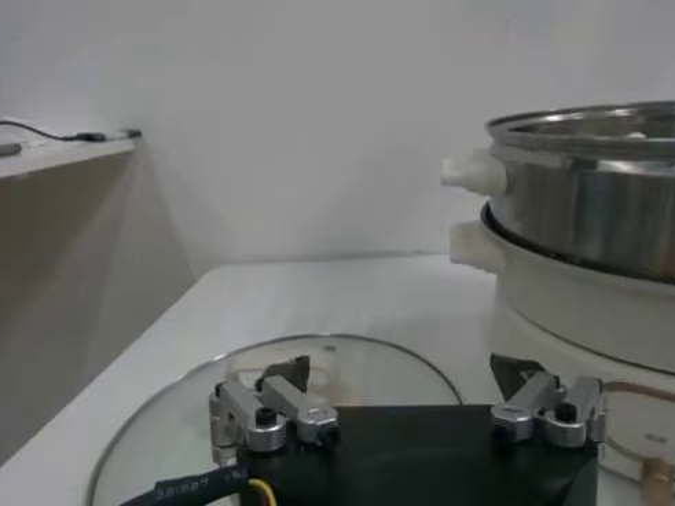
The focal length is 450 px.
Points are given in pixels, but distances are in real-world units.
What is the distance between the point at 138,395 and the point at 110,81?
479 mm

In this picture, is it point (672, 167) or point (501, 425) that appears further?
point (672, 167)

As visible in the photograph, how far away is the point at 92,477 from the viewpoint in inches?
13.49

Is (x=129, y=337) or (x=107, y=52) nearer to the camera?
(x=107, y=52)

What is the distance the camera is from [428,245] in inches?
27.66

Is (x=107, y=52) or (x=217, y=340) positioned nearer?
(x=217, y=340)

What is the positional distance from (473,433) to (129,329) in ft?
2.613

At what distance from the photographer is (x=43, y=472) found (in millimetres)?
362

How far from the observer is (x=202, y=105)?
2.233 ft

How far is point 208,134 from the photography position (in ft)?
2.276

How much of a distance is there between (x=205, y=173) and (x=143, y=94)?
0.140 meters

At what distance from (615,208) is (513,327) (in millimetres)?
133

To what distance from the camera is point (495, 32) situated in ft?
1.915

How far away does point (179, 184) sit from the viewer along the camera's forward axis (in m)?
0.727

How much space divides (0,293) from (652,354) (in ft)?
3.193

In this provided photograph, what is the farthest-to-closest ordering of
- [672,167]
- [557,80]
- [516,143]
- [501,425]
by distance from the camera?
1. [557,80]
2. [516,143]
3. [672,167]
4. [501,425]

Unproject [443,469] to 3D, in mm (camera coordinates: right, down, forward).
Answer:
(33, 67, 137)

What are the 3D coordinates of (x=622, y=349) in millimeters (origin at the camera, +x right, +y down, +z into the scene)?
(168, 57, 251)

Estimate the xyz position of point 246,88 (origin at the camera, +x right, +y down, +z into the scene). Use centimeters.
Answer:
(-12.9, -23.5, 66.3)

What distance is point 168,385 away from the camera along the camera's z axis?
0.447 m

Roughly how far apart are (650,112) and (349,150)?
1.270 feet

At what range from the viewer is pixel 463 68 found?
0.606 m

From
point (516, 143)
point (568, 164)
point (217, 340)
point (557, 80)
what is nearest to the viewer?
point (568, 164)
